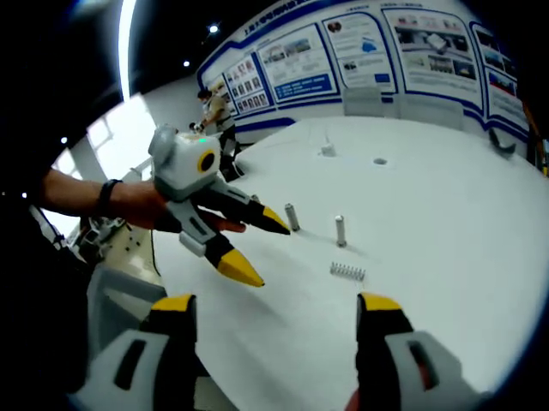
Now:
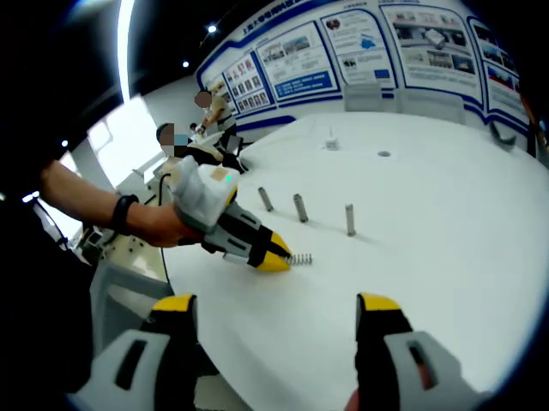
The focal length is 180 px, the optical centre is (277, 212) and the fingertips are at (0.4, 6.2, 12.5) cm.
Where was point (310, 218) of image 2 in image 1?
[302, 228]
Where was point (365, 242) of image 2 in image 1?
[356, 253]
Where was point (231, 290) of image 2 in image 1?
[226, 296]
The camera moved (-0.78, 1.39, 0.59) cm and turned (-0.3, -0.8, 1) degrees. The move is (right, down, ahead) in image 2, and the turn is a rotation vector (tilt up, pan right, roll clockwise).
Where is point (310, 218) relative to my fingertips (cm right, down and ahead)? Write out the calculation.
In image 1: (302, 228)
Lens distortion: small
With the camera's turn undone = (302, 228) rotated by (0.3, 0.8, -1) degrees = (305, 227)
Parallax in y = 227 - 218 = 9 px, too small to triangulate
Estimated depth: about 33.2 cm
Right of the camera: about 6.3 cm
Down from the camera: about 1.2 cm
From the fingertips = (right, down, depth) - fingertips = (6.3, 1.2, 33.2) - (0.4, 6.2, 12.5) = (5.9, -5.0, 20.7) cm
Between the fingers? no
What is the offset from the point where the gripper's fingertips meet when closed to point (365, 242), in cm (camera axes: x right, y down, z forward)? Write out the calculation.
In image 1: (356, 253)
Lens distortion: small
With the camera's turn undone = (356, 253) rotated by (0.3, 0.8, -1) degrees = (360, 251)
Parallax in y = 251 - 242 = 9 px, too small to triangulate
Estimated depth: about 24.9 cm
Right of the camera: about 13.5 cm
Down from the camera: about 4.7 cm
From the fingertips = (right, down, depth) - fingertips = (13.5, 4.7, 24.9) - (0.4, 6.2, 12.5) = (13.1, -1.5, 12.4) cm
Between the fingers? no
